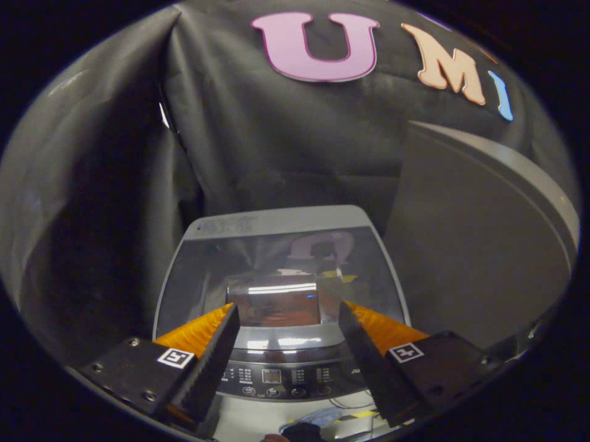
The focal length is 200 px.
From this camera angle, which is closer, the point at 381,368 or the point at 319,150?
the point at 381,368

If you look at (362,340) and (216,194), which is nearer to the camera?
(362,340)

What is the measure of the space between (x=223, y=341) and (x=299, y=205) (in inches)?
12.29

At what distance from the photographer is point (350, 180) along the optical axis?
13.49 inches

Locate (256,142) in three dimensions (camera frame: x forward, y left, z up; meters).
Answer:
(0.302, 0.062, 0.148)

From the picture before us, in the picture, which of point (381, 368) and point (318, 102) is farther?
point (318, 102)

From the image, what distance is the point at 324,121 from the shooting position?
0.932ft

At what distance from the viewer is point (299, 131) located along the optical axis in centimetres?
29.2

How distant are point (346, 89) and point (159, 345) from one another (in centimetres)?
38.9

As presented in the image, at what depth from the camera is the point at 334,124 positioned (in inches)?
11.27

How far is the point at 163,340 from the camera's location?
72 mm

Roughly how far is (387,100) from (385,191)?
19.6 cm

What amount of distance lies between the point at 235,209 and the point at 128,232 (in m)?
0.215

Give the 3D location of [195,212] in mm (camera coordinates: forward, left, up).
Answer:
(369, 199, 22)

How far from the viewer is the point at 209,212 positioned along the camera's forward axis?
1.246ft

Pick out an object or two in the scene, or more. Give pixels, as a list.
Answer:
- floor (262, 424)
- dark cable (343, 407)
- washing machine (281, 288)

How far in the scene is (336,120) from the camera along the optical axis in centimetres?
28.2

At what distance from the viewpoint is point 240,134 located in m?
0.291
